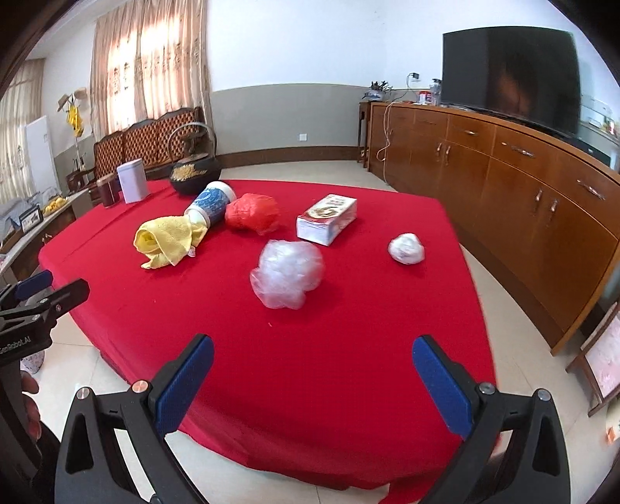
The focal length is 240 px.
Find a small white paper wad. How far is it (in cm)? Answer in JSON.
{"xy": [406, 248], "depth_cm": 28.4}
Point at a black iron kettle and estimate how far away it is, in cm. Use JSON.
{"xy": [193, 174], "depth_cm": 50.4}
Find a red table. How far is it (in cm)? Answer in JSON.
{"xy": [348, 349], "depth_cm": 20.2}
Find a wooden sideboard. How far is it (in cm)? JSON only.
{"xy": [503, 186], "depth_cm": 80.1}
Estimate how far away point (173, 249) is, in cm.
29.0
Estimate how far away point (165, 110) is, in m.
1.862
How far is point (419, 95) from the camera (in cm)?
152.5
